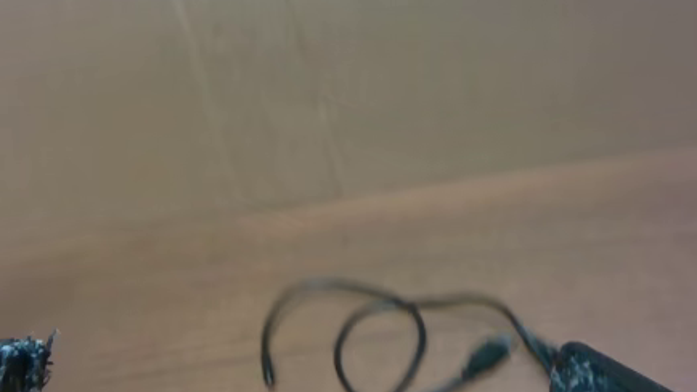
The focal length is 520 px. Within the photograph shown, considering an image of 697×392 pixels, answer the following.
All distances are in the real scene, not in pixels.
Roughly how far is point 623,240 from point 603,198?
0.073 metres

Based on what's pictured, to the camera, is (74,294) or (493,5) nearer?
(493,5)

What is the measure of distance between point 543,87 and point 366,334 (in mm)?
334

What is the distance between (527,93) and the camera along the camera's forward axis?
1.890 ft

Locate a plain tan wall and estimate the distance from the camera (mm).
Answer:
(436,34), 566 mm

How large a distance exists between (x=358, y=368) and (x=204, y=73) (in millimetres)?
412

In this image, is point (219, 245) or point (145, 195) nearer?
point (219, 245)

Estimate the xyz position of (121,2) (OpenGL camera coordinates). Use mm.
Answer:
(-279, 237, -606)

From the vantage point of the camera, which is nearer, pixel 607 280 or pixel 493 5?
pixel 607 280

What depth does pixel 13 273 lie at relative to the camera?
2.304 ft

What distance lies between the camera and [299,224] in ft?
2.045

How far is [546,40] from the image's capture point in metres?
0.551

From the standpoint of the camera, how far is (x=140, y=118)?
66.7cm

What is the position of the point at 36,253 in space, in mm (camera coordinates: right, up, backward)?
(-475, -87, -753)

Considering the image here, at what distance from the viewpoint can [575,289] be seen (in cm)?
40.8

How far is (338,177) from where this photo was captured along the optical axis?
2.149ft

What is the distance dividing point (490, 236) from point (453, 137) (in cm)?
15.3

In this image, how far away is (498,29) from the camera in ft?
1.816
